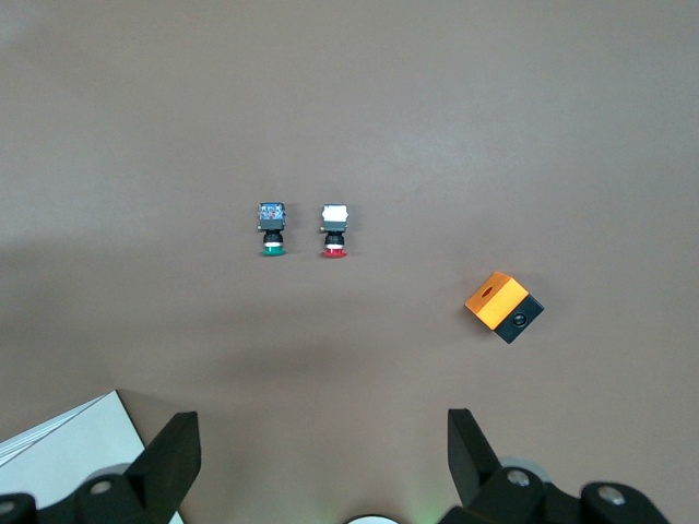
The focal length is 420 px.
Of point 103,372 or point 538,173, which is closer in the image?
point 538,173

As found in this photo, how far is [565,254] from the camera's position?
648 millimetres

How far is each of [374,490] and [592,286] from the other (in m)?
0.487

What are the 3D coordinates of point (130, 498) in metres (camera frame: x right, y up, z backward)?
(-0.053, -0.056, -0.101)

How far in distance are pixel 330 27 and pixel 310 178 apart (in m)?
0.223

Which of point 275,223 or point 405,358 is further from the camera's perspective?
point 405,358

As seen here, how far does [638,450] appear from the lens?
0.682 m

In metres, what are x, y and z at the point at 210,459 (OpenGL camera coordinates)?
(-0.240, -0.331, -0.710)

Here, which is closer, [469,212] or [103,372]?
[469,212]

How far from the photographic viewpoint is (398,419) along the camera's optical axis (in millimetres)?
691

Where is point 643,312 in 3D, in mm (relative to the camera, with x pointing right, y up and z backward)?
(456, -77, -654)

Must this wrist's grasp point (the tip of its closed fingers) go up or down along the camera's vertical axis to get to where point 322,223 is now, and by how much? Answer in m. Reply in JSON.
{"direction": "up", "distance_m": 0.120}

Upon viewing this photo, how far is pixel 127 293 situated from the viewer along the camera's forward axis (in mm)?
681

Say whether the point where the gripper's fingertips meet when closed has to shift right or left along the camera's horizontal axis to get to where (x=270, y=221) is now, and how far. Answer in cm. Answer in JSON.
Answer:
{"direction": "left", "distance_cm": 11.1}

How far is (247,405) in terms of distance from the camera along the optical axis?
696 millimetres

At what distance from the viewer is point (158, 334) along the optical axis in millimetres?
687

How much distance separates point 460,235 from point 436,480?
0.411 metres

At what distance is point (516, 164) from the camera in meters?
0.636

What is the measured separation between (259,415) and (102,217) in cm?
40.8

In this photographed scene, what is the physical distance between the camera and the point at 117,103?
64.7 cm

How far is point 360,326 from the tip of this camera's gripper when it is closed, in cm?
51.3

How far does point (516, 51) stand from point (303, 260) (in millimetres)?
444

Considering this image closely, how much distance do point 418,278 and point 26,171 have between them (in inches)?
25.30

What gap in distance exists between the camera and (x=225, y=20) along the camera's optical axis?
62.6cm

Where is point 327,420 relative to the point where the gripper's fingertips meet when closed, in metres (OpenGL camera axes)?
(-0.030, -0.199, -0.531)
